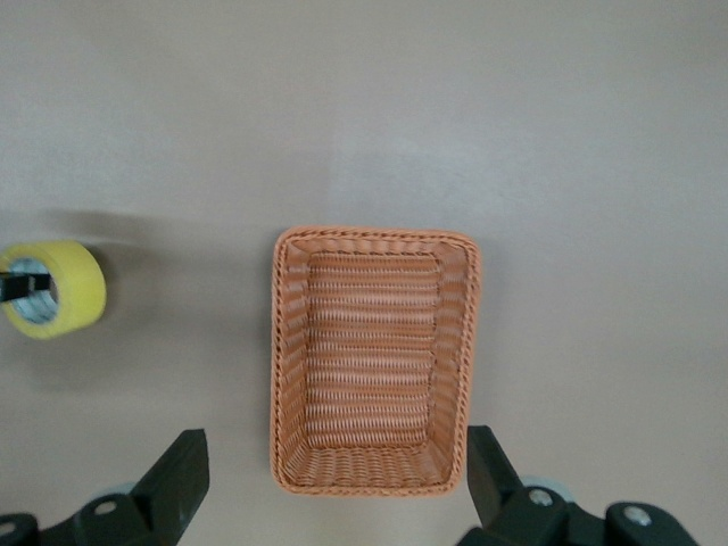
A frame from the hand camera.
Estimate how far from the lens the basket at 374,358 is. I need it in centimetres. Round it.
Somewhere near 60 centimetres.
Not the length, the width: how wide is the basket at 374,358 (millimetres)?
roughly 246 millimetres
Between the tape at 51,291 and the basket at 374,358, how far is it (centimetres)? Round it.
Approximately 41 centimetres.
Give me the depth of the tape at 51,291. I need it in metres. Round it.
Close to 0.53 metres.
